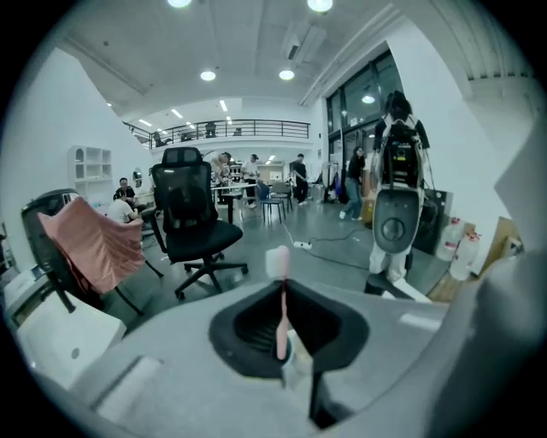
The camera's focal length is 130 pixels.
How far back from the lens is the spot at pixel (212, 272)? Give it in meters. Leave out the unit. 0.948
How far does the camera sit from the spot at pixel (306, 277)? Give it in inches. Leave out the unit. 43.1
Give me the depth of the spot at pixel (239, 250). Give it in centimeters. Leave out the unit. 155.0
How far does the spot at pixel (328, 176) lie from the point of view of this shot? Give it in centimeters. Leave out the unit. 456.5
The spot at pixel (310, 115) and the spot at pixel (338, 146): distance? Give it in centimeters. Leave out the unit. 234.6
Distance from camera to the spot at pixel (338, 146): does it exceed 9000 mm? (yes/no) no
